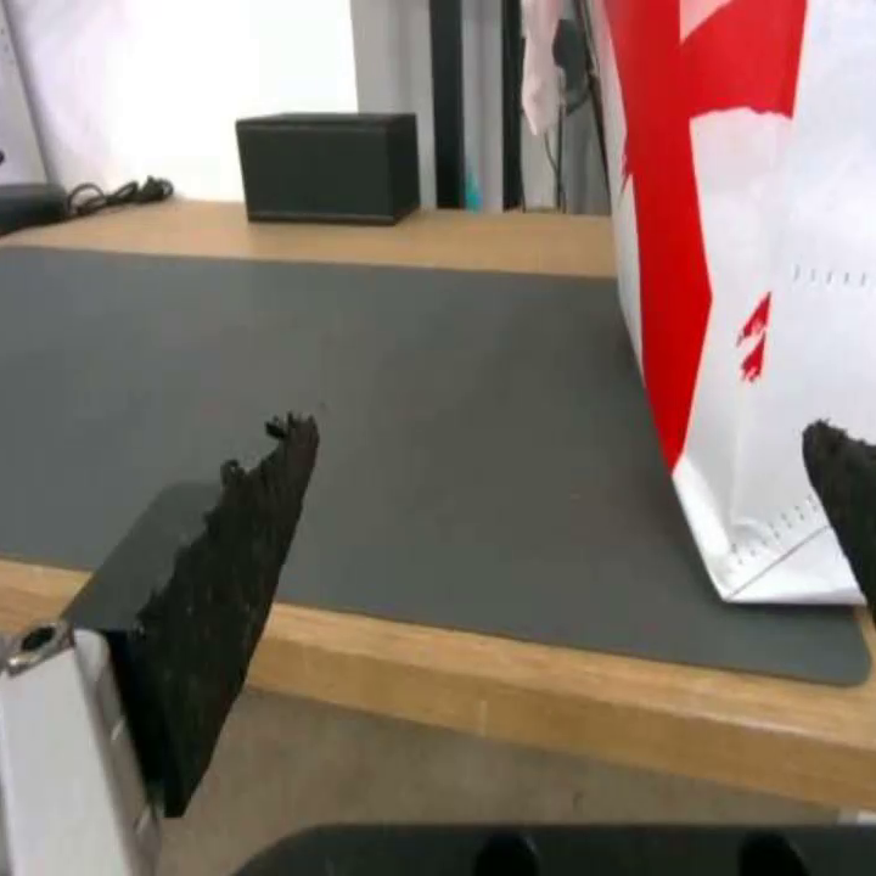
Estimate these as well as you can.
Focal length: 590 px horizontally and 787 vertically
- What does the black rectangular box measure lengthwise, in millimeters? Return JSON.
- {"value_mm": 222}
